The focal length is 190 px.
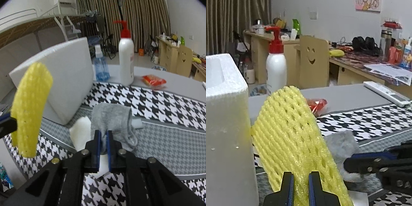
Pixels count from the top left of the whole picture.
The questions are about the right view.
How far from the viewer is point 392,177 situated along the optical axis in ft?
0.46

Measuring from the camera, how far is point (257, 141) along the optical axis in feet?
0.46

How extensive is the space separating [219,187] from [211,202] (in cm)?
2.5

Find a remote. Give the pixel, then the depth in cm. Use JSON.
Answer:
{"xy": [387, 93], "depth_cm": 58.6}

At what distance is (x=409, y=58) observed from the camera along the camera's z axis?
3.651ft

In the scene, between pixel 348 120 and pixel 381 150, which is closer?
pixel 381 150

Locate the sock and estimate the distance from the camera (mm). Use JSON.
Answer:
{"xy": [343, 142], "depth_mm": 241}

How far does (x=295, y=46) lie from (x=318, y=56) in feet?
1.30

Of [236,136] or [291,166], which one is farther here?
[236,136]

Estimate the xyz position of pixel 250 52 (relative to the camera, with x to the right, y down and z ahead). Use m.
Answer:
(-0.927, -0.828, 2.968)

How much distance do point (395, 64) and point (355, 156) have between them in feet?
3.80

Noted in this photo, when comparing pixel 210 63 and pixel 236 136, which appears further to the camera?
pixel 210 63

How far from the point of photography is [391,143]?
14.56 inches

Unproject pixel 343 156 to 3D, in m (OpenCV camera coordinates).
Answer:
(0.043, 0.064, 0.228)

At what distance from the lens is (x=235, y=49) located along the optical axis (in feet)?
10.11

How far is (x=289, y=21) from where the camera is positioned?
9.439 feet

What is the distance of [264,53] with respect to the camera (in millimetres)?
2555

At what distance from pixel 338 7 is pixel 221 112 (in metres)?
2.00

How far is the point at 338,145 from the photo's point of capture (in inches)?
9.39

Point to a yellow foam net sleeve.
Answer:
(296,138)
